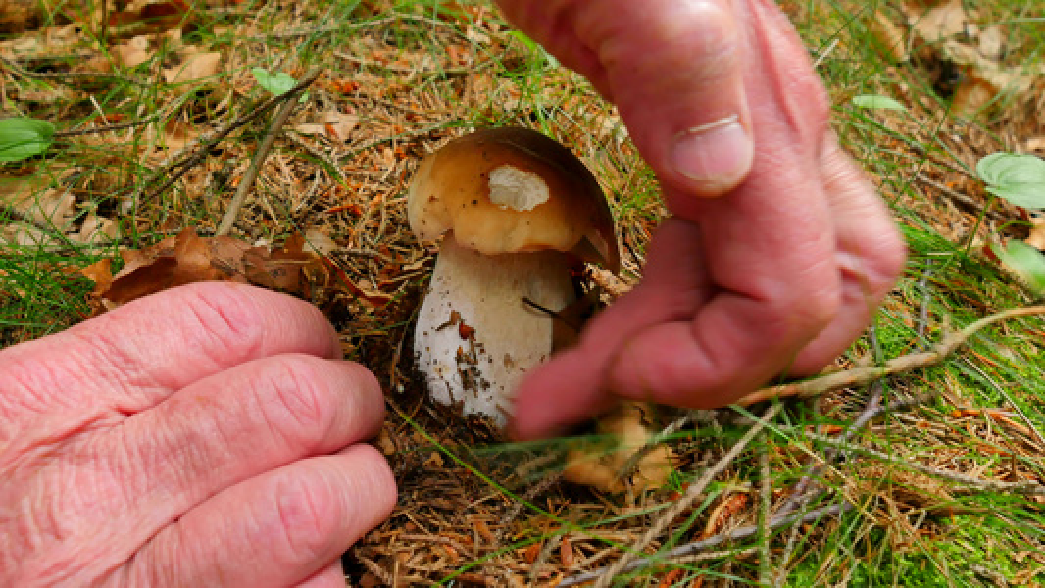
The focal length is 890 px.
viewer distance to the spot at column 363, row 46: 37.3 centimeters
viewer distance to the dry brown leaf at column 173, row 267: 24.4 centimeters
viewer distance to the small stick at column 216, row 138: 28.7 centimeters
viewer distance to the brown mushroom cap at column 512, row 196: 21.2 centimeters
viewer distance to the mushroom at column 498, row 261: 23.3 centimeters
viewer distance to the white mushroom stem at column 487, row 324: 23.7 centimeters
